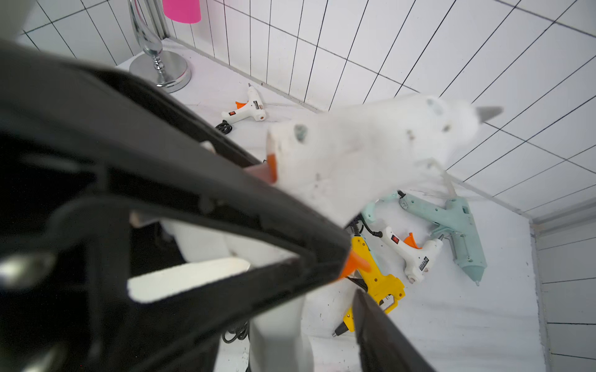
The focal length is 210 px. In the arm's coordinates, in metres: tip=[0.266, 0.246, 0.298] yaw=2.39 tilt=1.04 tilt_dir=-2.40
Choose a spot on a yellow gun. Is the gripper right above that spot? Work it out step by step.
Yellow gun: at (386, 285)
Where the gripper would land: (267, 323)
Gap right in the picture ≈ 0.185 m
Gap up in the picture ≈ 0.048 m
Picture right, in the arm's axes = (cos(yaw), sin(yaw)) = (cos(2.39), sin(2.39)) = (-0.731, 0.683)
Picture up, in the arm's axes = (-sin(yaw), cos(yaw)) = (-0.683, -0.731)
Move = gap right × picture right + gap up × picture up = 0.185 × (-0.731, 0.683) + 0.048 × (-0.683, -0.731) = (-0.168, 0.091) m
Goal = tip + move = (0.266, 0.246) + (-0.168, 0.091) = (0.098, 0.337) m
Distance to move = √((-0.168)² + 0.091²) = 0.191 m
Lined up (within 0.02 m)? 0.191 ≥ 0.02, so no
